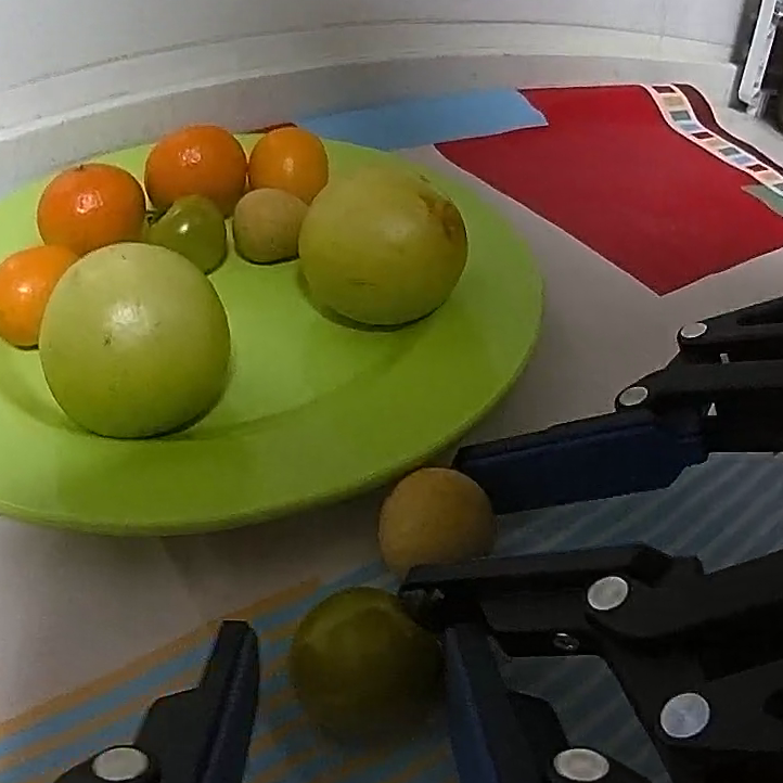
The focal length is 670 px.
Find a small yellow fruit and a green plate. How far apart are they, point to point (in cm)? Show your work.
Small yellow fruit: pixel (438, 520), depth ≈ 13.9 cm
Green plate: pixel (330, 412), depth ≈ 17.4 cm
Difference in the image plane ≈ 3.5 cm
Depth difference = 17.4 − 13.9 = 3.5 cm
Total distance = √(difference in the image plane² + depth difference²) = √(3.5² + 3.5²) = 4.9 cm
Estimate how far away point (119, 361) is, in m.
0.147
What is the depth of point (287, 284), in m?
0.219
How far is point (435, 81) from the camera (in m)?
0.341
